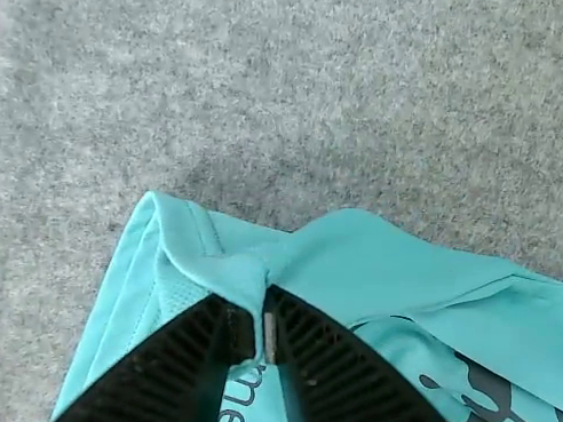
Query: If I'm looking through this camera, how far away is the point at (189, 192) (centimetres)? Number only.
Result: 21.4
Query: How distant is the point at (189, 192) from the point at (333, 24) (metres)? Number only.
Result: 0.090
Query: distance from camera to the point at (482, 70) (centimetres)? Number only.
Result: 21.9
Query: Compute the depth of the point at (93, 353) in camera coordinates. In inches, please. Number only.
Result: 8.2
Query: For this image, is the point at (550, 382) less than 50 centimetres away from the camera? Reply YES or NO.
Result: YES
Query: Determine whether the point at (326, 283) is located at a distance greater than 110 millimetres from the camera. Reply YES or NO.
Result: YES
